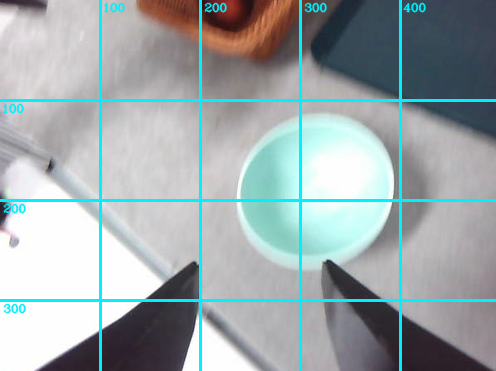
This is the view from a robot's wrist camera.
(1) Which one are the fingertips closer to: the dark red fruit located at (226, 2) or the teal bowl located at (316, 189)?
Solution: the teal bowl
